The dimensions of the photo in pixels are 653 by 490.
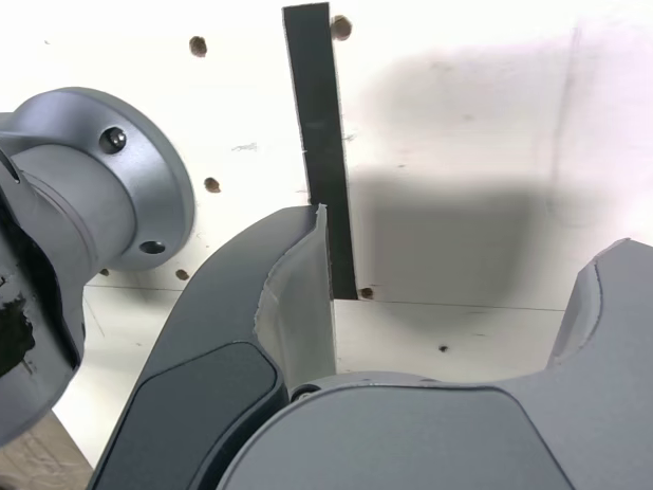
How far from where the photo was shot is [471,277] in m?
0.22

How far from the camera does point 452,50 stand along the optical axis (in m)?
0.16

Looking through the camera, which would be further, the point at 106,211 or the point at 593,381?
the point at 106,211

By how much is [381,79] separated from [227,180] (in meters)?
0.09

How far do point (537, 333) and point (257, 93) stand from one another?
19.5 cm

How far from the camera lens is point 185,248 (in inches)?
9.67

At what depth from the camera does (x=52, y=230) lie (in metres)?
0.17

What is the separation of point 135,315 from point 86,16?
0.19m

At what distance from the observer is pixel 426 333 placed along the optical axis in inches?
9.62

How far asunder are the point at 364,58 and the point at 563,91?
0.265 feet

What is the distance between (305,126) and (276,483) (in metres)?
0.17

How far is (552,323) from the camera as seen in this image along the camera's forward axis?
22.3 cm

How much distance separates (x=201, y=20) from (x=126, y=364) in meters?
0.26

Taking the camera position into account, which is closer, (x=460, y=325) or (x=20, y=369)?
(x=20, y=369)

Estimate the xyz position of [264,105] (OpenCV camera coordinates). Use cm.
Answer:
(-2.9, -6.5, 19.1)

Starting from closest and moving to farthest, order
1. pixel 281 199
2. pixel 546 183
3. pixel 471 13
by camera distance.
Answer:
pixel 471 13, pixel 546 183, pixel 281 199

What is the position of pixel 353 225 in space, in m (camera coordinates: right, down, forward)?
(0.014, -0.010, 0.215)

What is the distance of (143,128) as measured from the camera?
200 millimetres

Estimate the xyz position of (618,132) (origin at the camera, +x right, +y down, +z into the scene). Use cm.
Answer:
(11.9, -4.6, 16.8)

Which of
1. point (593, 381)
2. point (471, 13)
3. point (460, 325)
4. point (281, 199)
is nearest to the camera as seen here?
point (593, 381)

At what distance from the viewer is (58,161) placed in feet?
0.61

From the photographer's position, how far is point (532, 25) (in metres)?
0.15
